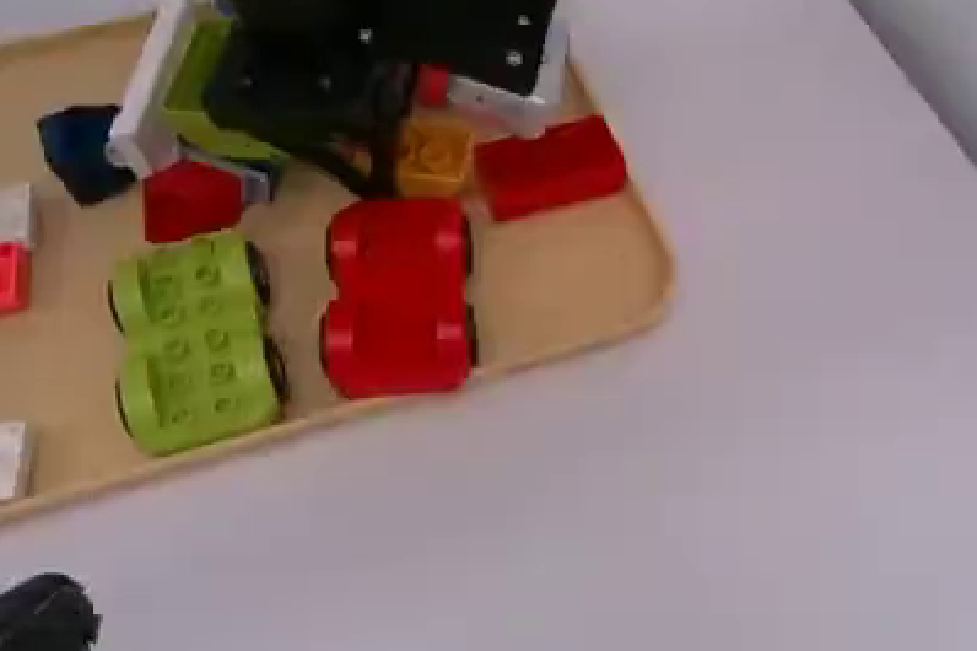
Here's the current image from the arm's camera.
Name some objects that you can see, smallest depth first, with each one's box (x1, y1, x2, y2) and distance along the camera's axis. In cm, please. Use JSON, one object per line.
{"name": "green toy car", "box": [118, 305, 287, 457], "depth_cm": 37.9}
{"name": "red toy block", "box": [322, 295, 479, 400], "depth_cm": 38.2}
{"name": "red toy car", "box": [319, 199, 479, 398], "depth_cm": 38.8}
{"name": "green toy car", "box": [108, 231, 272, 341], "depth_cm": 40.1}
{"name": "red toy block", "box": [326, 199, 474, 305], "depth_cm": 40.6}
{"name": "red toy block", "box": [142, 157, 245, 243], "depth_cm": 42.2}
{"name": "dark blue toy block", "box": [37, 106, 135, 206], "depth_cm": 43.5}
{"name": "red toy block", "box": [476, 115, 628, 221], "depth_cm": 44.2}

